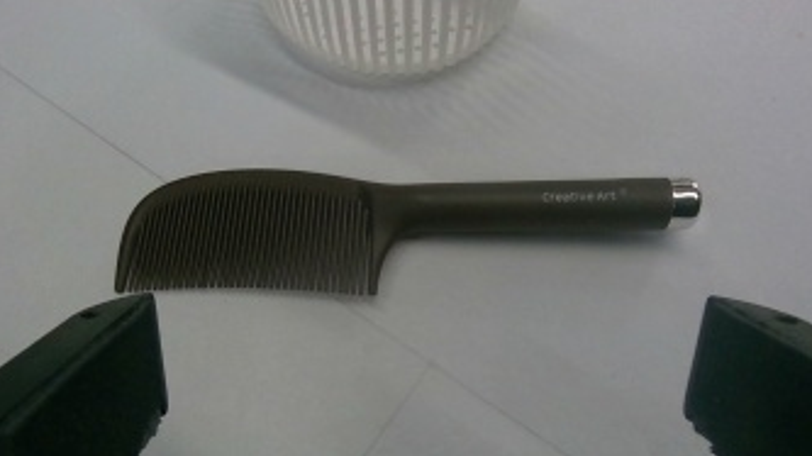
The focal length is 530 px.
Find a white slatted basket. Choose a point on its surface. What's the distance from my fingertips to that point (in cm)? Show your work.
Where the fingertips would meet: at (416, 315), depth ≈ 11.2 cm
White slatted basket: at (396, 30), depth ≈ 20.9 cm
Forward = object depth − fingertip depth = 20.9 − 11.2 = 9.7 cm
Right of the fingertips ≈ 0.0 cm
Down from the fingertips ≈ -10.7 cm
Distance = √(forward² + right² + down²) = √(9.7² + 0.0² + (-10.7)²) = 14.4 cm
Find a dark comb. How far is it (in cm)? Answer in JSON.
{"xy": [347, 218], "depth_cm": 20.4}
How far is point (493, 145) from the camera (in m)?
0.222
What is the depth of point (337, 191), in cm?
20.7
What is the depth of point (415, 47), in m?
0.217
